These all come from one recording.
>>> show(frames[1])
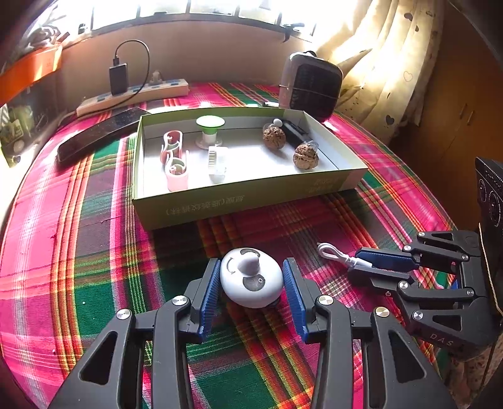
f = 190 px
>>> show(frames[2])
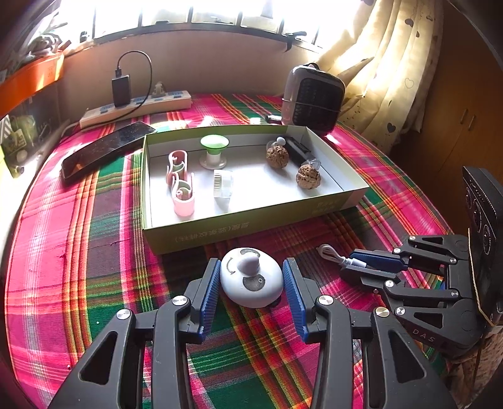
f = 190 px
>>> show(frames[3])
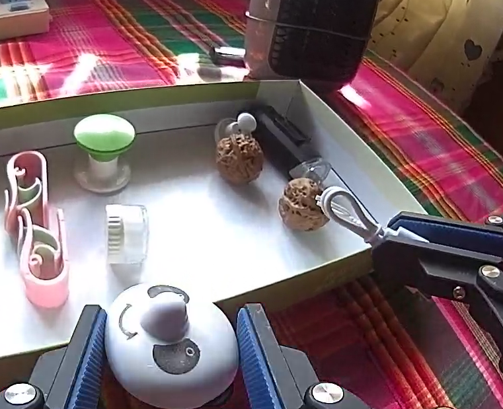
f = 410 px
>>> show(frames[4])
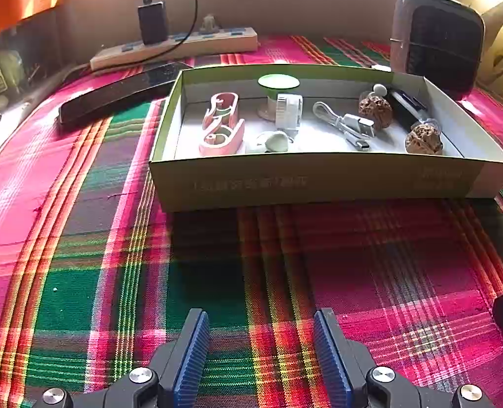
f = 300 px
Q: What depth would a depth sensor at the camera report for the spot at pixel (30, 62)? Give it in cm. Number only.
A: 39.1
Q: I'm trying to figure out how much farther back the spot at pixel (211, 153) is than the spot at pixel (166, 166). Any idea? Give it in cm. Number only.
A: 4.1
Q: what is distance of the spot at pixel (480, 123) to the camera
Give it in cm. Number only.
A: 27.4
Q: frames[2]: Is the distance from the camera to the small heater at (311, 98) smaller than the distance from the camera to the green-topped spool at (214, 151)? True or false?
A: False
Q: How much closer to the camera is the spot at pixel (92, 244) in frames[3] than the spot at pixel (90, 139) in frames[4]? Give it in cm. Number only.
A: 5.4
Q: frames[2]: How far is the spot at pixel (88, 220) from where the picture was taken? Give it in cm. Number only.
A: 14.8
